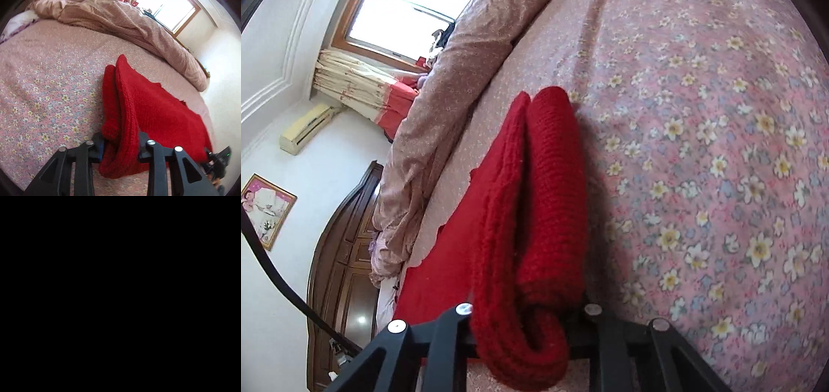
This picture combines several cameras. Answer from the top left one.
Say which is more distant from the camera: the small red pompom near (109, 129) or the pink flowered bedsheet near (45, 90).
the pink flowered bedsheet
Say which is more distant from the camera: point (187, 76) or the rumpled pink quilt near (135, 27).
point (187, 76)
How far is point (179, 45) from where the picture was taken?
42.9 centimetres
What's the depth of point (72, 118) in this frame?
12.0 centimetres
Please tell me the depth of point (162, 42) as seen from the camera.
38.7 centimetres
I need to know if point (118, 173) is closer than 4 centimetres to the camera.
no
